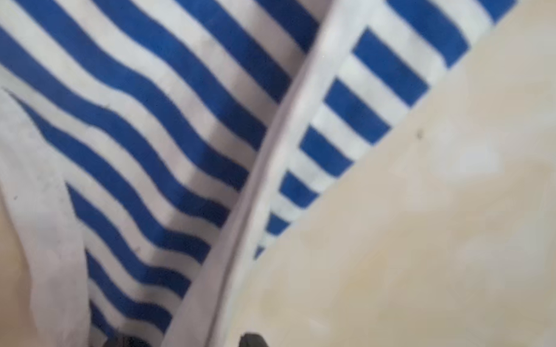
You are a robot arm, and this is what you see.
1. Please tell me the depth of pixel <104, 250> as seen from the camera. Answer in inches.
Approx. 3.4 inches
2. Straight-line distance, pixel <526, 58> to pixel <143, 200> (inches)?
Approx. 3.2 inches
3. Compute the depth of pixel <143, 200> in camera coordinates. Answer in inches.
Approx. 3.3 inches
